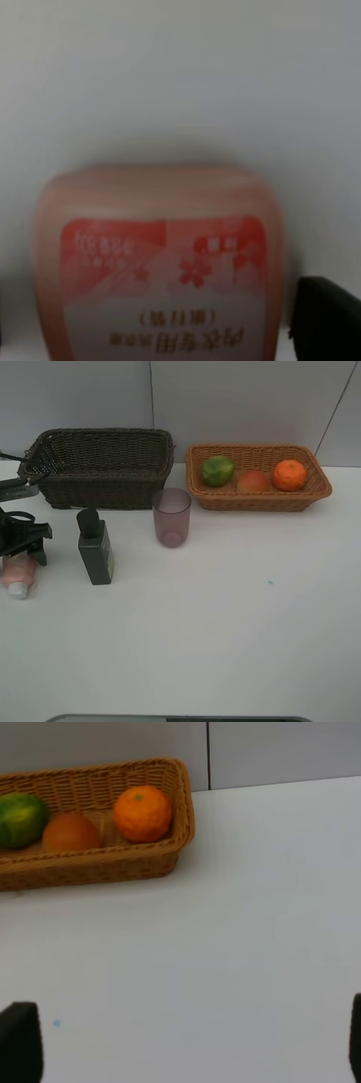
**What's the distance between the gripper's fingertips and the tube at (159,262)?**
roughly 3.7cm

